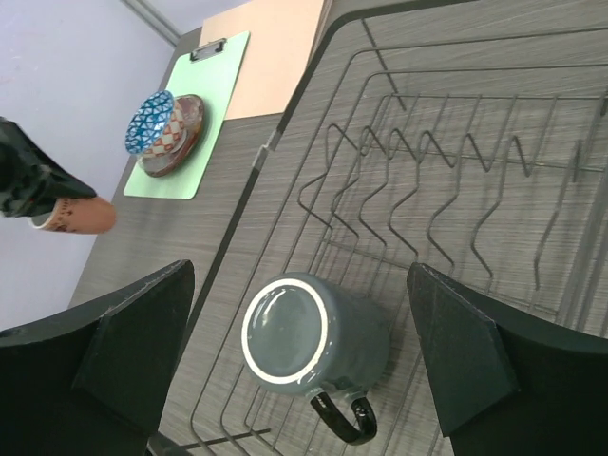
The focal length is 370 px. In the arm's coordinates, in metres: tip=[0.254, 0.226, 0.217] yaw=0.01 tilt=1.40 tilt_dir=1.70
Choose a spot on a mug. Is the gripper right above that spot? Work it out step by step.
Mug: at (315, 339)
Going straight down, the gripper lands at: (446, 347)
Gap right in the picture: about -0.051 m
Gap up in the picture: about -0.006 m, ignoring height (the point only appears above the landing spot because of the viewpoint)
Picture right, in the arm's axes = (cos(yaw), sin(yaw)) = (cos(0.01), sin(0.01)) = (1.000, 0.010)
Picture up, in the arm's axes = (-sin(yaw), cos(yaw)) = (-0.010, 1.000)
Move = gap right * picture right + gap up * picture up = -0.051 * (1.000, 0.010) + (-0.006) * (-0.010, 1.000) = (-0.051, -0.007) m
Target = tip + move = (0.254, 0.226) + (-0.051, -0.007) = (0.203, 0.219) m
Distance to move = sqrt((-0.051)^2 + (-0.007)^2) = 0.051 m
Lined up (within 0.02 m)? 0.051 >= 0.02, so no
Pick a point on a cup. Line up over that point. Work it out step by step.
Cup: at (85, 216)
Going straight down, the gripper lands at: (446, 347)
Gap right in the picture: about -0.399 m
Gap up in the picture: about 0.186 m
Picture right, in the arm's axes = (cos(yaw), sin(yaw)) = (cos(0.01), sin(0.01)) = (1.000, 0.010)
Picture up, in the arm's axes = (-sin(yaw), cos(yaw)) = (-0.010, 1.000)
Move = gap right * picture right + gap up * picture up = -0.399 * (1.000, 0.010) + 0.186 * (-0.010, 1.000) = (-0.401, 0.182) m
Target = tip + move = (0.254, 0.226) + (-0.401, 0.182) = (-0.147, 0.408) m
Distance to move = sqrt((-0.401)^2 + 0.182^2) = 0.440 m
Already lined up (within 0.02 m)? 0.440 >= 0.02, so no
